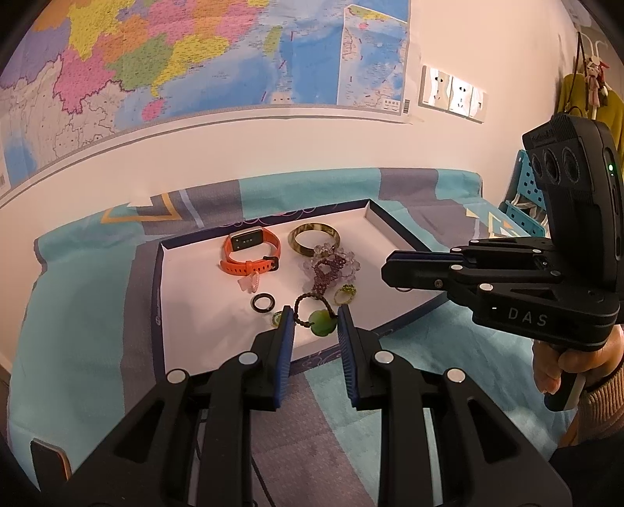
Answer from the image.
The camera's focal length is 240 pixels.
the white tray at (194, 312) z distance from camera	20.8 cm
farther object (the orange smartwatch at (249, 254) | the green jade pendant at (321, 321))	the orange smartwatch
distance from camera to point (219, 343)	18.8 cm
